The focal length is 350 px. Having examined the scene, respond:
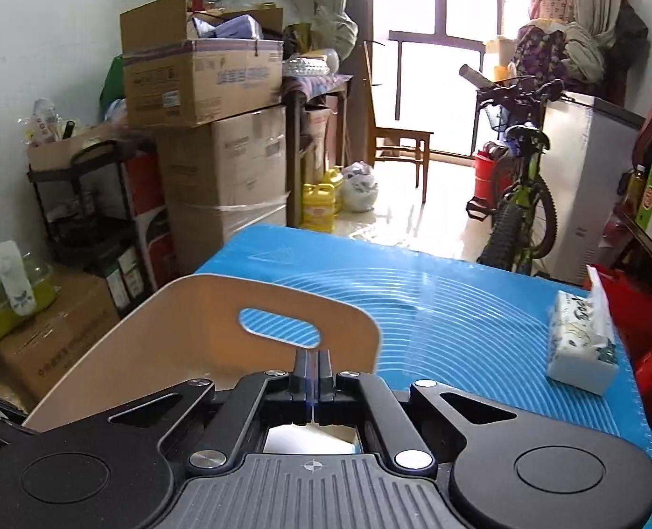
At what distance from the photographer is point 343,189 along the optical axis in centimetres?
183.7

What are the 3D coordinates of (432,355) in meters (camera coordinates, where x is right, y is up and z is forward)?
(0.129, -0.108, 0.396)

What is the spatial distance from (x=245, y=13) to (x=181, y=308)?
1.15 metres

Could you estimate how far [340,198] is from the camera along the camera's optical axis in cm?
183.8

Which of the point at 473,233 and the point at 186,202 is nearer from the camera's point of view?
the point at 186,202

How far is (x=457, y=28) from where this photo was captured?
2.36 m

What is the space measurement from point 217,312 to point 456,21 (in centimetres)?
319.4

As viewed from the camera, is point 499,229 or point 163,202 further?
point 163,202

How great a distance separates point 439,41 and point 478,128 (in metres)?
0.86

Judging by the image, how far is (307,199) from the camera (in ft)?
5.11

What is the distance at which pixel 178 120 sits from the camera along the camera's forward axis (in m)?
0.80

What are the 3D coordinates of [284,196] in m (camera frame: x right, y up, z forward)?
(-0.159, 0.265, 1.342)

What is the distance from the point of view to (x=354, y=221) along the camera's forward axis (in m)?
1.79

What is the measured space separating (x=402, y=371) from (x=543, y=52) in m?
2.05

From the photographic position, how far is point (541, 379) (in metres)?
0.35

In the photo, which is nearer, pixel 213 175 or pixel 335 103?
pixel 213 175

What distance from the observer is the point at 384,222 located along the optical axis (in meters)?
1.82
